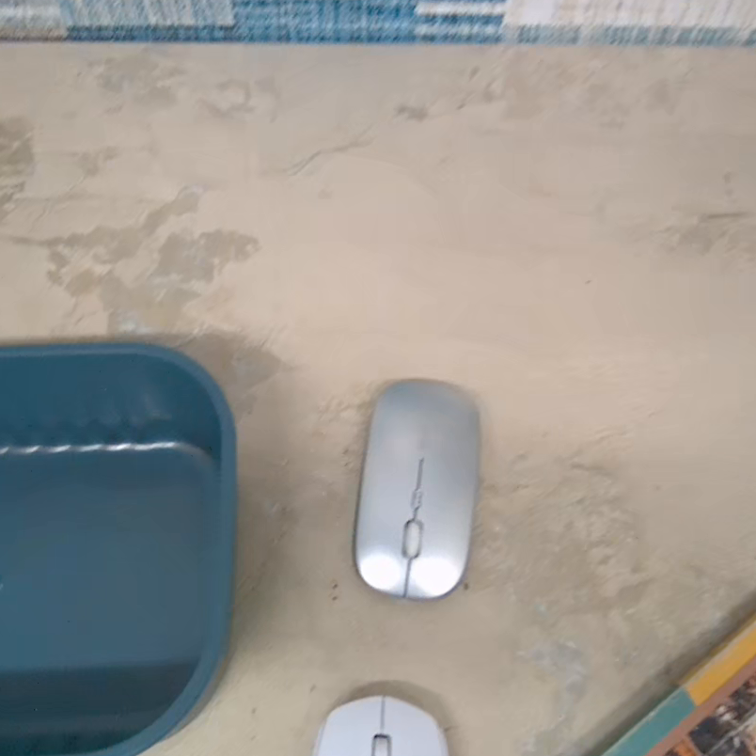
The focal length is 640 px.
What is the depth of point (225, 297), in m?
0.38
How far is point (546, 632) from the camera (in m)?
0.30
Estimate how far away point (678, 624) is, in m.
0.30
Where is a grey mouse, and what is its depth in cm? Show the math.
Pixel: (418, 482)
Edge pixels: (404, 596), (433, 381)
Size in the image = sqrt((433 - 404)**2 + (596 - 381)**2) = 217 px
True size ~ 10.7 cm
Distance = focal length * true size / size in the image = 640 * 10.7 / 217 = 31.6 cm
